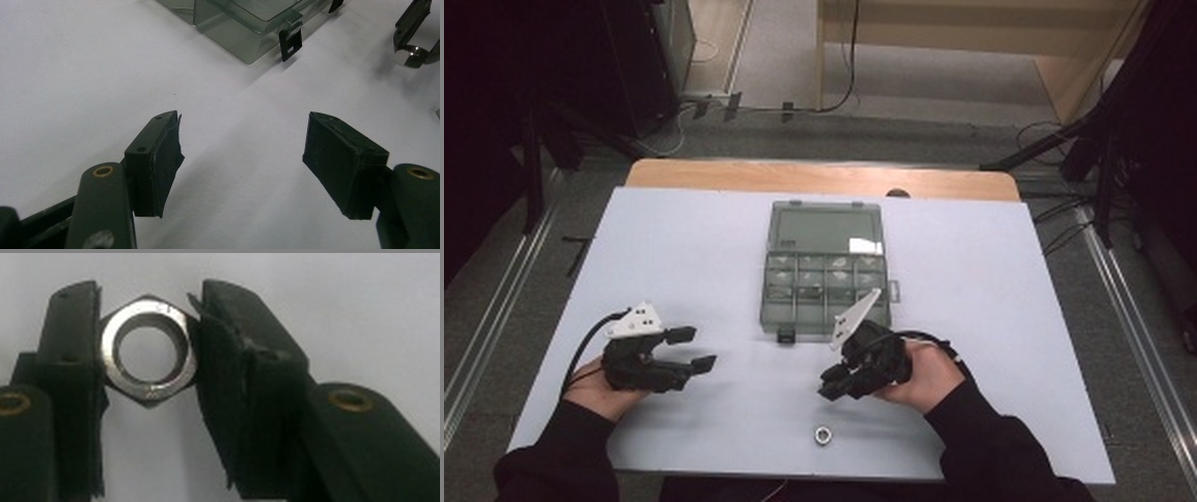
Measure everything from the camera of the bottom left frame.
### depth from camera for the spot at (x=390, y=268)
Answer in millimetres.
130

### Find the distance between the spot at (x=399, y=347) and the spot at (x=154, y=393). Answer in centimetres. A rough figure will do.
6

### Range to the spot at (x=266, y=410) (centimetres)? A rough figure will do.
8

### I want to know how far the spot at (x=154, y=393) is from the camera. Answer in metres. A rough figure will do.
0.09

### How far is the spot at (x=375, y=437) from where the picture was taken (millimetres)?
68

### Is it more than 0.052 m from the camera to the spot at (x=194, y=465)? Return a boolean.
true

